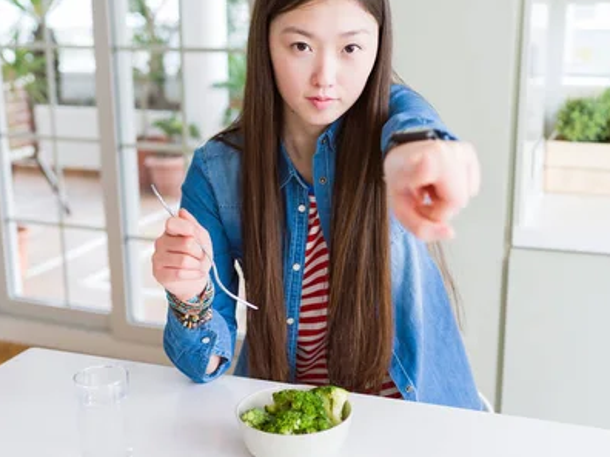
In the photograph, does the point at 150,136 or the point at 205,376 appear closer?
the point at 205,376

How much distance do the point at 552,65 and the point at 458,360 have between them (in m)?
1.55

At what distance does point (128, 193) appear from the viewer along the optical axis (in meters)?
3.34

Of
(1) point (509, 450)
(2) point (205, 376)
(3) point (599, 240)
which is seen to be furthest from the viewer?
(3) point (599, 240)

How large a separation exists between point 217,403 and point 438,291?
45 cm

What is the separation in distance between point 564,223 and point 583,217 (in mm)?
80

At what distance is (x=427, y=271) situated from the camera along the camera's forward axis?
1478mm

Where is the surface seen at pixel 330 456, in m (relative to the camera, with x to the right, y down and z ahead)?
(0.03, 0.29, 1.08)

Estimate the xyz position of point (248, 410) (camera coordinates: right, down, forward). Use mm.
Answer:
(-75, 243, 1143)

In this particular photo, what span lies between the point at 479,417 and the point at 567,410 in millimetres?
1263

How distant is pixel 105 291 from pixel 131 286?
0.94m

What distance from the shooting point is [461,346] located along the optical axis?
1497mm

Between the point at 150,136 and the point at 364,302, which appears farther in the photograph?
the point at 150,136

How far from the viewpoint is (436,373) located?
1468mm

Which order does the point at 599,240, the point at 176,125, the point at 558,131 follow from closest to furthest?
the point at 599,240 → the point at 558,131 → the point at 176,125

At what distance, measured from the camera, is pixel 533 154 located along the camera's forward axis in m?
2.48

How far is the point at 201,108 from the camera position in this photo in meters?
5.69

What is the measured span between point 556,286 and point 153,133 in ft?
17.5

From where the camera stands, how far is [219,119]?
593 cm

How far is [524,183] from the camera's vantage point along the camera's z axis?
233 cm

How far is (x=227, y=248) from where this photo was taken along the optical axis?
146 centimetres

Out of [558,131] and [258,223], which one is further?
[558,131]

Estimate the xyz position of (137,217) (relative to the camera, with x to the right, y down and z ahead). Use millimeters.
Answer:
(-664, -42, 3411)
